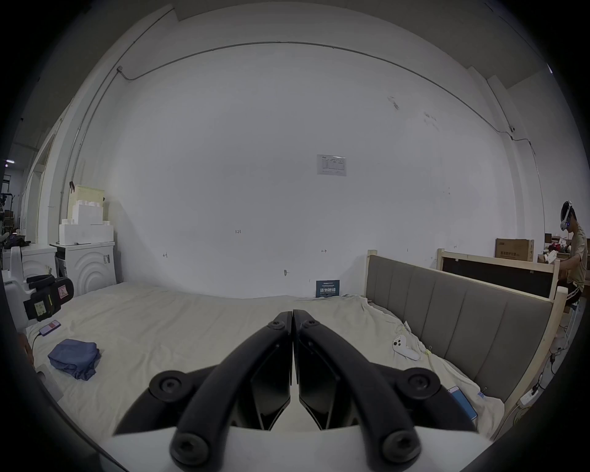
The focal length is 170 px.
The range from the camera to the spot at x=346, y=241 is 4.1 feet.
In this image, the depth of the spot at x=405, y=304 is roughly 2.2 feet.
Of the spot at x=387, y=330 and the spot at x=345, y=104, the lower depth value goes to the spot at x=387, y=330.
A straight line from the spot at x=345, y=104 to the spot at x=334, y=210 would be 3.3 feet long.
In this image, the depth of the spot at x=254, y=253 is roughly 4.0 feet.
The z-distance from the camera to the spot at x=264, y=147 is 3.9 feet.
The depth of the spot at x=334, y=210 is 4.1 feet.
